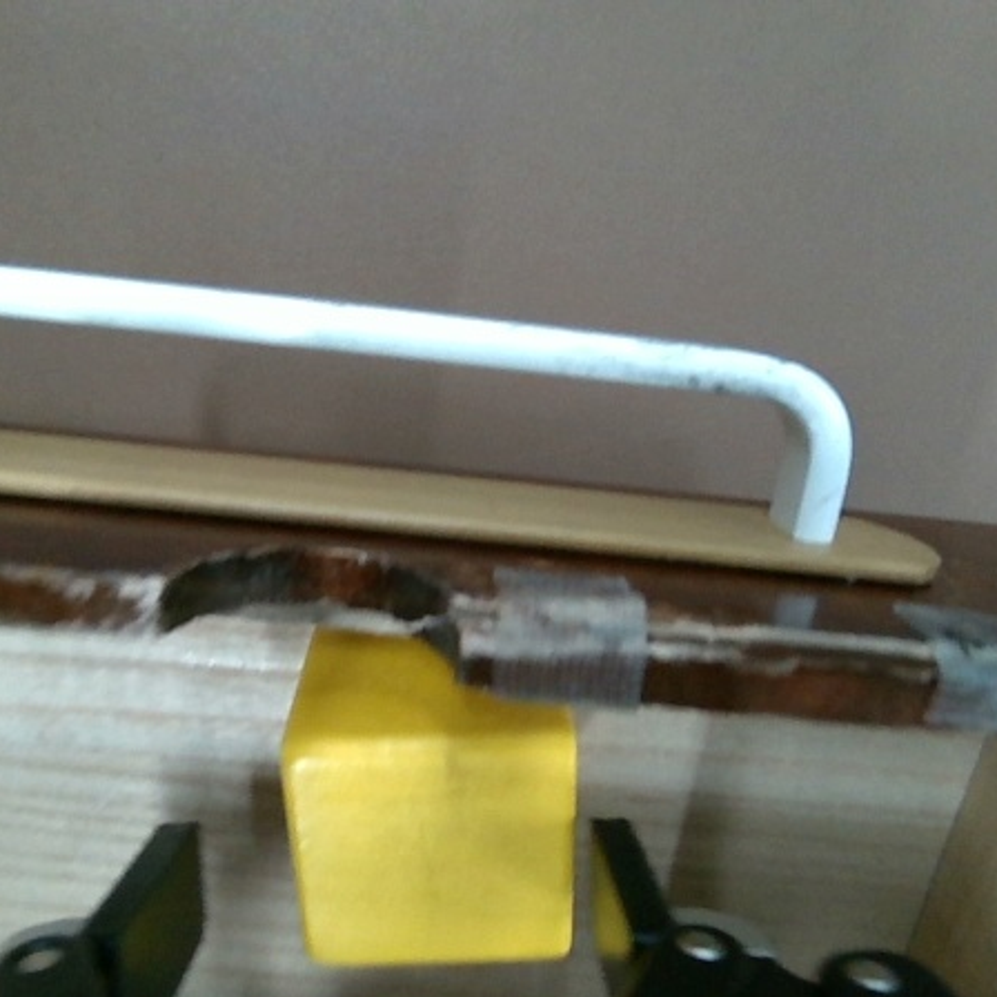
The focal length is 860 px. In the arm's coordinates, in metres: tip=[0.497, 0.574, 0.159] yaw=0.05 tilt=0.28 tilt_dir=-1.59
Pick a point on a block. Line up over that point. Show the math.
Block: at (432, 811)
Going straight down, the gripper lands at: (396, 851)
Offset right in the picture ≈ 0.007 m
Offset up in the picture ≈ 0.022 m
Picture right, in the arm's axes = (cos(yaw), sin(yaw)) = (cos(0.05), sin(0.05)) = (0.999, 0.050)
Picture up, in the arm's axes = (-sin(yaw), cos(yaw)) = (-0.050, 0.999)
Move = offset right × picture right + offset up × picture up = 0.007 × (0.999, 0.050) + 0.022 × (-0.050, 0.999) = (0.006, 0.022) m
New position = tip + move = (0.497, 0.574) + (0.006, 0.022) = (0.503, 0.596) m
Distance to move = √(0.006² + 0.022²) = 0.023 m
Already lined up (within 0.02 m)? 0.023 ≥ 0.02, so no
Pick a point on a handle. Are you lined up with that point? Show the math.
Handle: at (361, 337)
Going straight down, the gripper lands at: (396, 851)
Offset right in the picture ≈ -0.003 m
Offset up in the picture ≈ 0.096 m
Picture right, in the arm's axes = (cos(yaw), sin(yaw)) = (cos(0.05), sin(0.05)) = (0.999, 0.050)
Picture up, in the arm's axes = (-sin(yaw), cos(yaw)) = (-0.050, 0.999)
Move = offset right × picture right + offset up × picture up = -0.003 × (0.999, 0.050) + 0.096 × (-0.050, 0.999) = (-0.008, 0.096) m
New position = tip + move = (0.497, 0.574) + (-0.008, 0.096) = (0.489, 0.670) m
Distance to move = √((-0.008)² + 0.096²) = 0.096 m
Lined up (within 0.02 m)? 0.096 ≥ 0.02, so no
